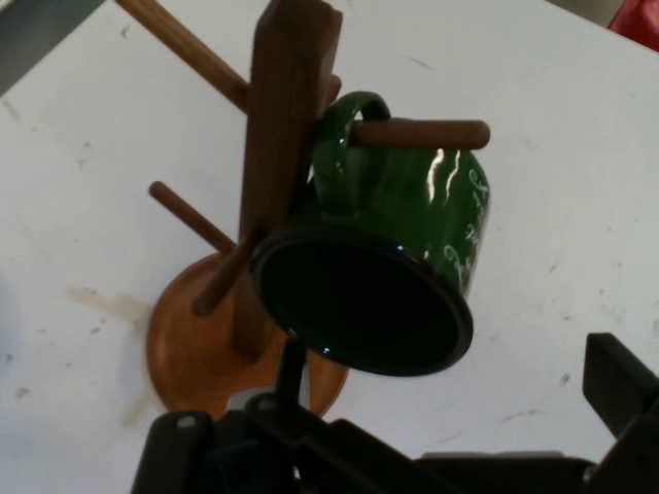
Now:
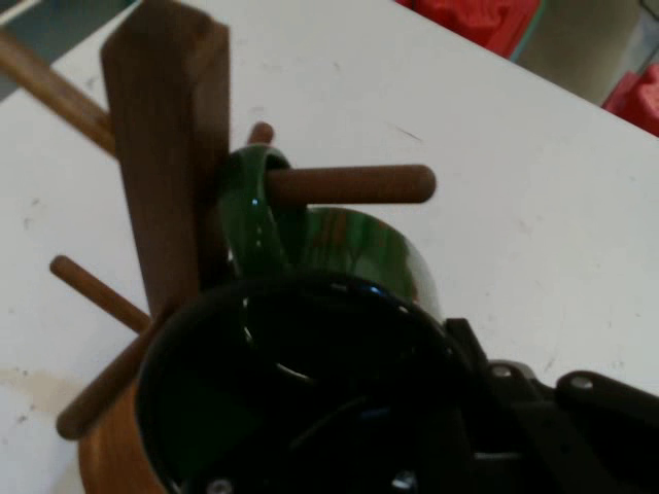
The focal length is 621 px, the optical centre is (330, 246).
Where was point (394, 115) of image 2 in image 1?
[405, 46]
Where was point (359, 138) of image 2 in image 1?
[373, 69]
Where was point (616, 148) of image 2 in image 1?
[617, 66]
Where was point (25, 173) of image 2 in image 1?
[71, 118]
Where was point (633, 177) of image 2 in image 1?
[634, 93]
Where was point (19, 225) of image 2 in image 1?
[72, 166]
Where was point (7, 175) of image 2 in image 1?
[56, 121]
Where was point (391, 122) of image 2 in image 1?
[402, 53]
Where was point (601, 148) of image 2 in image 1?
[604, 67]
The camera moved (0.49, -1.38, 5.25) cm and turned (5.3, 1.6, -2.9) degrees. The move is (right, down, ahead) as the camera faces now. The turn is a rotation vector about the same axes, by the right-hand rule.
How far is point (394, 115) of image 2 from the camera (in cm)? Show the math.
Match in image 1: (405, 46)
Lens distortion: small
With the camera's turn undone = (405, 46) rotated by (-5.3, -1.6, 2.9) degrees = (394, 112)
Disparity in y = 112 − 115 = -3 px, too small to triangulate
Depth ≈ 59.1 cm
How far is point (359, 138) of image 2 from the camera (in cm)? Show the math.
Match in image 1: (373, 69)
Lens distortion: small
With the camera's turn undone = (373, 69) rotated by (-5.3, -1.6, 2.9) degrees = (362, 132)
Disparity in y = 132 − 138 = -6 px, too small to triangulate
Depth ≈ 56.7 cm
